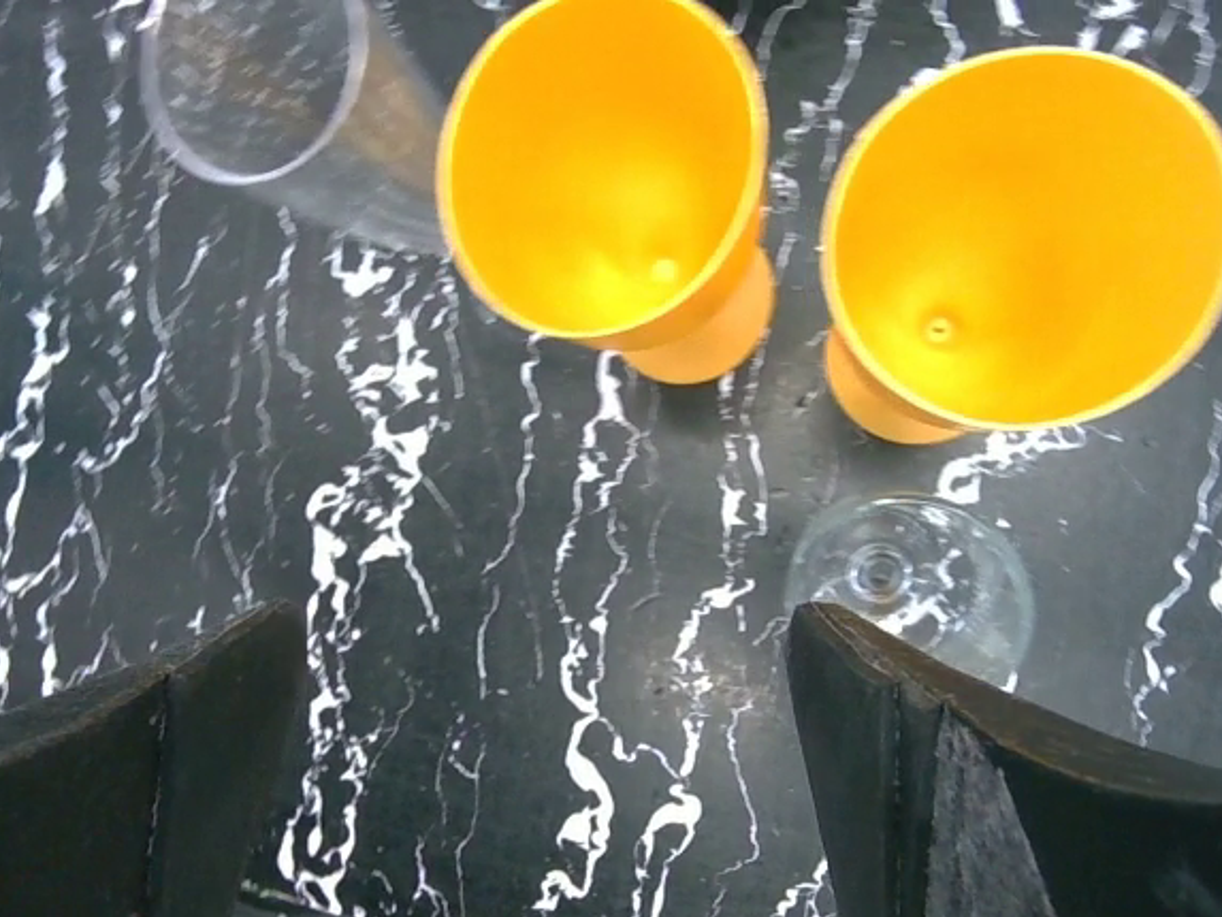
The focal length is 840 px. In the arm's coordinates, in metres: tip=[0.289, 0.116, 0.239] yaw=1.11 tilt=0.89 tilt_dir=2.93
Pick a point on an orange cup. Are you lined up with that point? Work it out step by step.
Orange cup: at (604, 133)
Going straight down, the gripper lands at: (707, 547)
Gap right in the picture ≈ -0.017 m
Gap up in the picture ≈ 0.131 m
Picture right, in the arm's axes = (cos(yaw), sin(yaw)) = (cos(1.11), sin(1.11)) = (0.445, 0.896)
Picture up, in the arm's axes = (-sin(yaw), cos(yaw)) = (-0.896, 0.445)
Move = gap right × picture right + gap up × picture up = -0.017 × (0.445, 0.896) + 0.131 × (-0.896, 0.445) = (-0.125, 0.043) m
Target = tip + move = (0.289, 0.116) + (-0.125, 0.043) = (0.164, 0.159) m
Distance to move = √((-0.125)² + 0.043²) = 0.132 m
Lined up (within 0.02 m)? 0.132 ≥ 0.02, so no
